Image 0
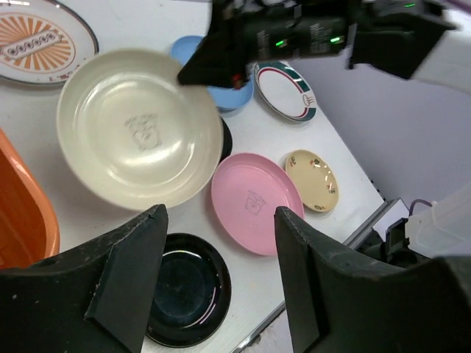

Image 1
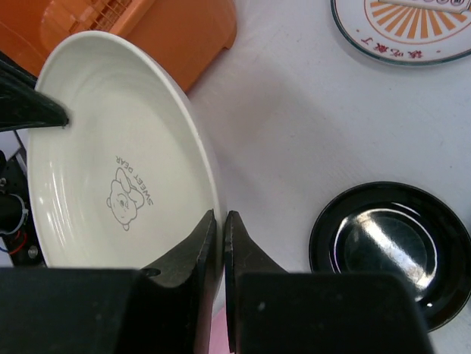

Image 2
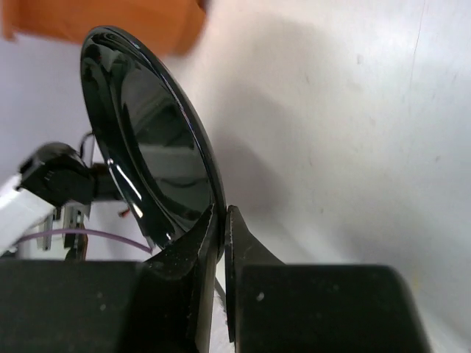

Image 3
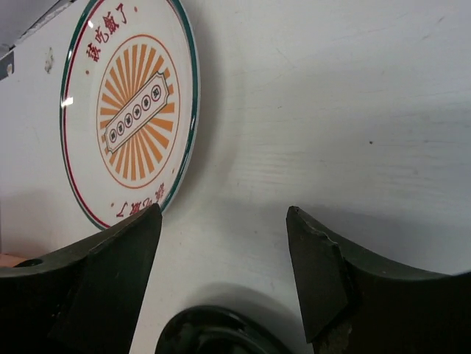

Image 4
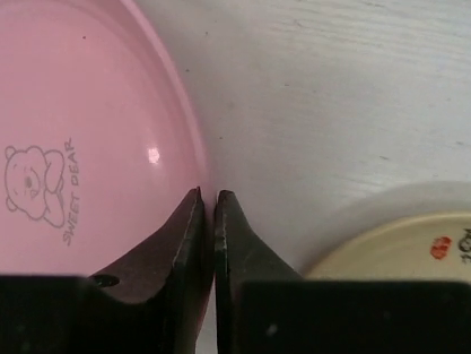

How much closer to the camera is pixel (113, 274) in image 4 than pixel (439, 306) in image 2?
2.0in
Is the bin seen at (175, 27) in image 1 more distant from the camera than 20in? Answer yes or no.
no
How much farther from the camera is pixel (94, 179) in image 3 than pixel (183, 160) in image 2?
3.5in
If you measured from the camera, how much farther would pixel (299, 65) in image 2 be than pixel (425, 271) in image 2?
roughly 2.2in
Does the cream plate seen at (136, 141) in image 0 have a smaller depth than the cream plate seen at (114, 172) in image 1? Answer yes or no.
no
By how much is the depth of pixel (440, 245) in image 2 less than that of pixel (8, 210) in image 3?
15.3in
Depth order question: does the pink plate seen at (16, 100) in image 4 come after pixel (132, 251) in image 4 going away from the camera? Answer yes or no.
yes
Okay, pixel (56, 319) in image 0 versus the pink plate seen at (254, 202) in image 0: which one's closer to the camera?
pixel (56, 319) in image 0
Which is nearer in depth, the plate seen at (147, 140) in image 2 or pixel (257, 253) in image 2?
pixel (257, 253) in image 2
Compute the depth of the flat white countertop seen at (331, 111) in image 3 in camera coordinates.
roughly 5.5in
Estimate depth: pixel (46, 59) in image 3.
roughly 14.7in
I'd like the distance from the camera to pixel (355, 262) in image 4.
roughly 7.2in
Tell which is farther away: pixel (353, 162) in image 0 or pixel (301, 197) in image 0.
pixel (353, 162) in image 0
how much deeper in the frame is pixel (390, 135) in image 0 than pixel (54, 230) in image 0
roughly 21.5in
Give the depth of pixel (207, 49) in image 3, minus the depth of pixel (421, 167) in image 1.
-4.8in
